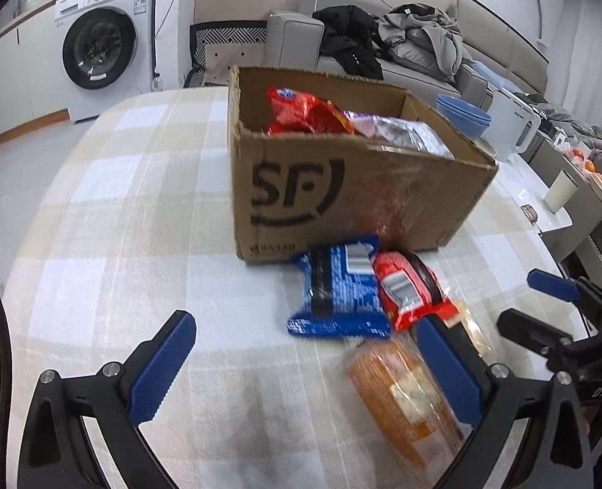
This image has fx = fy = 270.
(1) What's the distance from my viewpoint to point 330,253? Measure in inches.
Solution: 8.2 inches
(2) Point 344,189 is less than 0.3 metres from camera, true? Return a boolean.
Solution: true
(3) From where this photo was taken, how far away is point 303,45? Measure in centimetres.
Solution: 108.1 centimetres
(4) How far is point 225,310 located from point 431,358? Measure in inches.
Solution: 6.4 inches
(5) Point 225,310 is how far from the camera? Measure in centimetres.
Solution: 20.4 centimetres
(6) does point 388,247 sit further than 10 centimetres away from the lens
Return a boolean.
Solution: true
